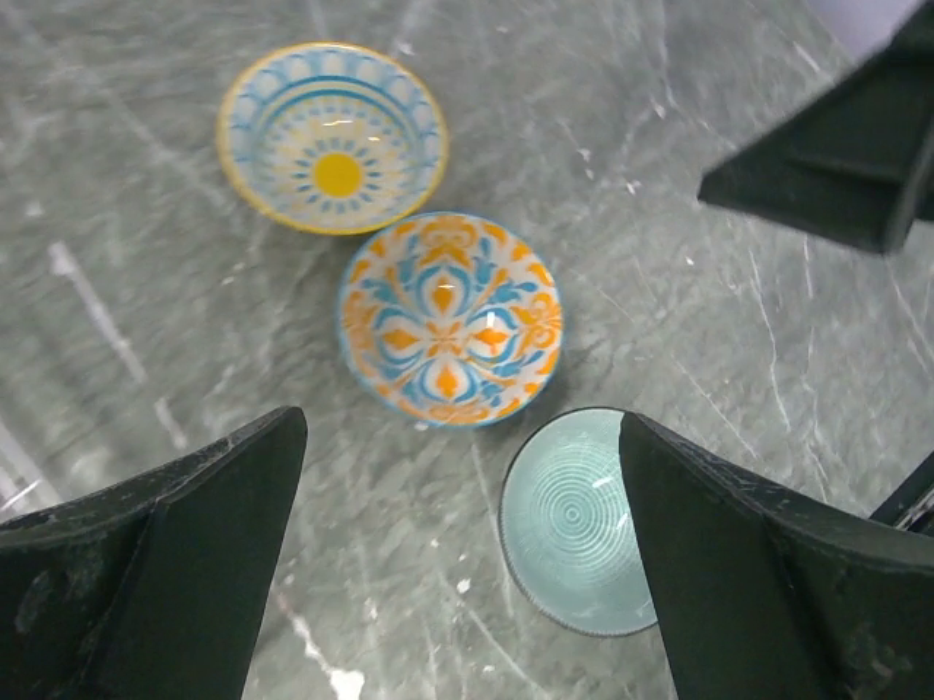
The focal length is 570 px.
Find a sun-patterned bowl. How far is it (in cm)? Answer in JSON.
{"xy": [332, 137], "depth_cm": 36.3}
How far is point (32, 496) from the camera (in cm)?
29.6
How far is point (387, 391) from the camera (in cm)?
29.3
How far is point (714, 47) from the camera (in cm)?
45.8
